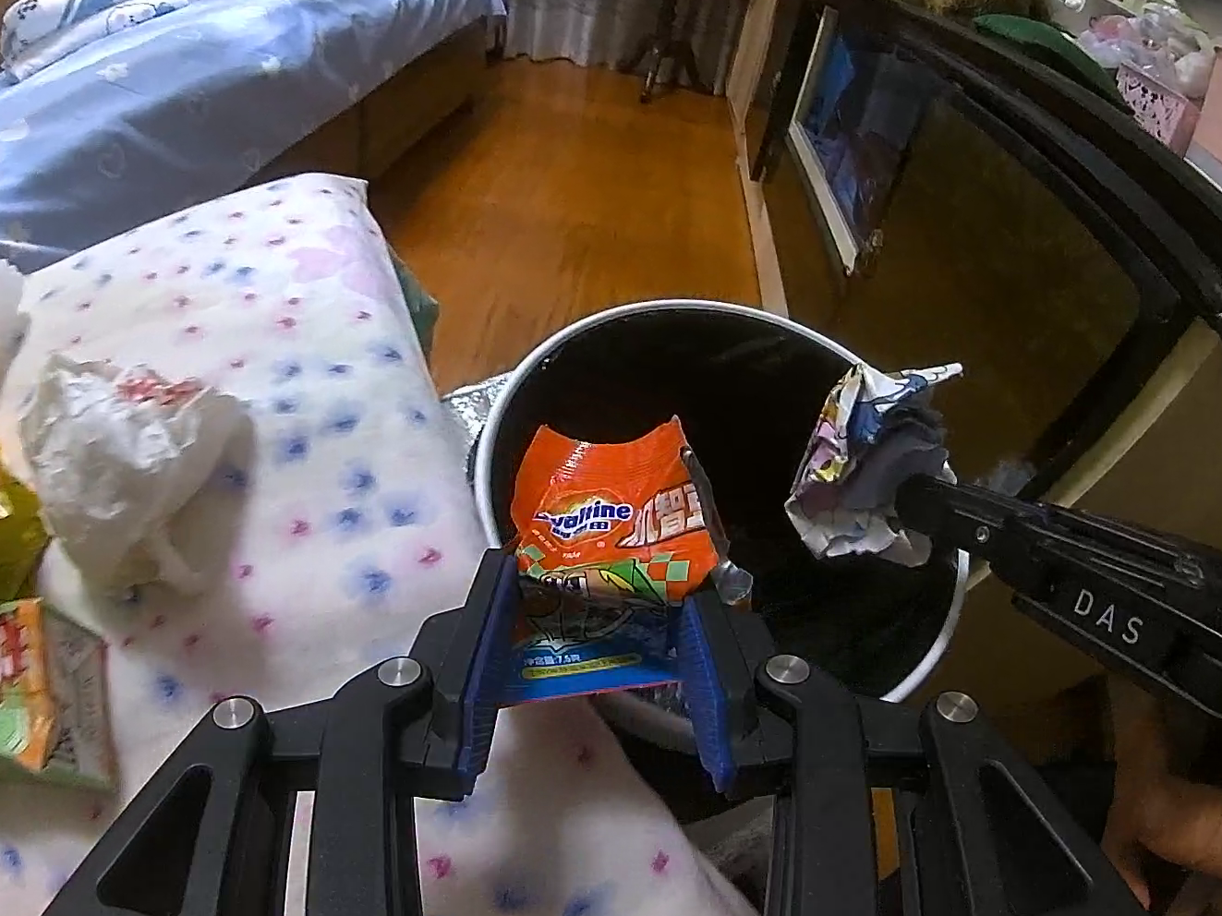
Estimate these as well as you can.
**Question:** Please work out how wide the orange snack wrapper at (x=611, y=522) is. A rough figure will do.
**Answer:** 40 millimeters

